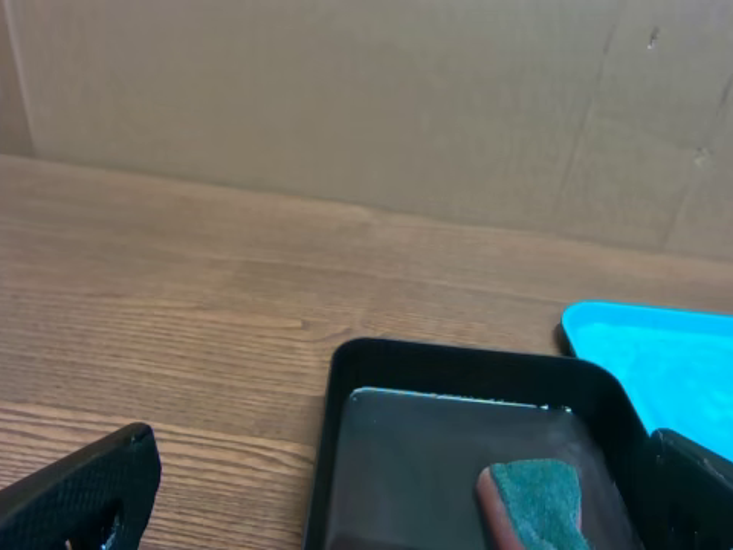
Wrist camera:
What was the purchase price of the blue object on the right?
Its purchase price cannot be determined from the photo.
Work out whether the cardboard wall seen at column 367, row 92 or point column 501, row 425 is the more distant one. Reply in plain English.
the cardboard wall seen at column 367, row 92
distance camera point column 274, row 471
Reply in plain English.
It's 28.2cm away.
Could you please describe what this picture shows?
The picture shows a black tray containing a small item with a green, textured surface and a pinkish side, next to a bright blue tray on a wooden surface, with a plain brownish-grey panel behind and dark gripper fingers at the lower edges.
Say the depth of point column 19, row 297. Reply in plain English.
Looks like 39.9cm.
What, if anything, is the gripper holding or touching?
The gripper does not appear to be holding anything, as its fingers are wide apart.
